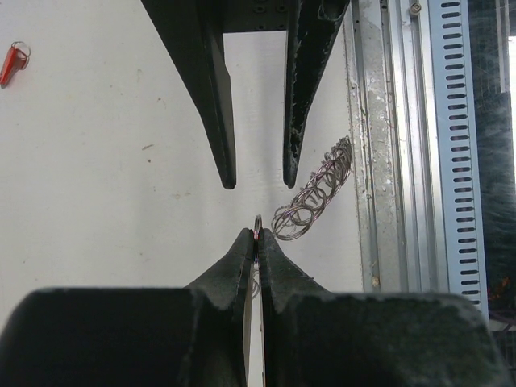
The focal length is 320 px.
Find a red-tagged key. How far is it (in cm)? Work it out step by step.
Location: (17, 60)
Edge pixels: (6, 85), (23, 43)
Span in the image = √((23 - 6)² + (85 - 43)²) = 45 px
True span ≈ 5.5 cm
Depth = focal length × true span / span in the image = 320 × 5.5 / 45 = 39.1 cm
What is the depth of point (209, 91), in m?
0.119
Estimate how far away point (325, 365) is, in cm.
3.0
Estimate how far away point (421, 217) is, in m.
0.336
